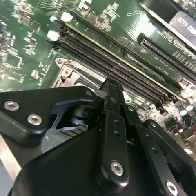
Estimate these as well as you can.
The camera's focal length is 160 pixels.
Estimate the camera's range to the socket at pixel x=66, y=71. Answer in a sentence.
The socket at pixel x=66, y=71 has a depth from the camera of 18.1 cm.
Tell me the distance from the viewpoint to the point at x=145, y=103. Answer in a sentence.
The point at x=145, y=103 appears at a camera distance of 20.7 cm.
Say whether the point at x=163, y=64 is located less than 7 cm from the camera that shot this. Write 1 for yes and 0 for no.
0
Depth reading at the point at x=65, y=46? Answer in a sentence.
Looking through the camera, the point at x=65, y=46 is about 16.5 cm away.
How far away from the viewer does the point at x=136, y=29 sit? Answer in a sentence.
Measured from the camera, the point at x=136, y=29 is 15.4 cm away.
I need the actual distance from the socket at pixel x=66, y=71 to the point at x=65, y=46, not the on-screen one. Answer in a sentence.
From the socket at pixel x=66, y=71 to the point at x=65, y=46 it is 2.8 cm.
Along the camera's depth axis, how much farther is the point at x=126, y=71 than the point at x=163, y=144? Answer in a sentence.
Seen from the camera, the point at x=126, y=71 lies further off than the point at x=163, y=144 by about 7.2 cm.
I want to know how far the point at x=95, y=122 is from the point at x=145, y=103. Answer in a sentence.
The Euclidean distance from the point at x=95, y=122 to the point at x=145, y=103 measures 11.6 cm.
